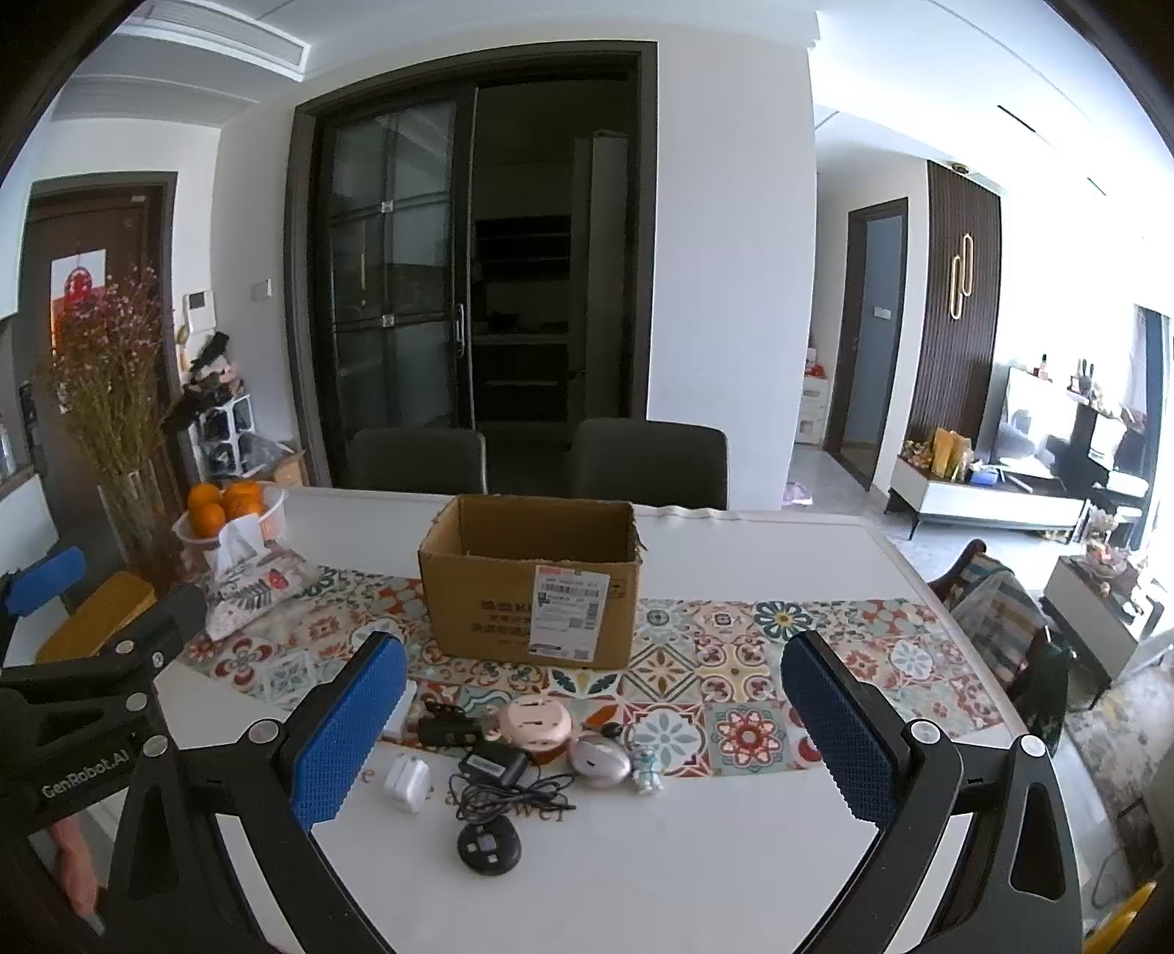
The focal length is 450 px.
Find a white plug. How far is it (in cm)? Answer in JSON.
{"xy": [406, 782], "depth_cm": 31.9}
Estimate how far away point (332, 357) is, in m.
1.742
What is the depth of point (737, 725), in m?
0.438
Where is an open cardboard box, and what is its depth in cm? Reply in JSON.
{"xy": [530, 584], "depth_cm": 45.7}
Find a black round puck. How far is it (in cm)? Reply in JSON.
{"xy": [489, 845], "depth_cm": 28.9}
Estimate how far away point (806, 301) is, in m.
1.434
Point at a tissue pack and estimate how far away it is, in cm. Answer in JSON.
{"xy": [250, 584], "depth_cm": 52.7}
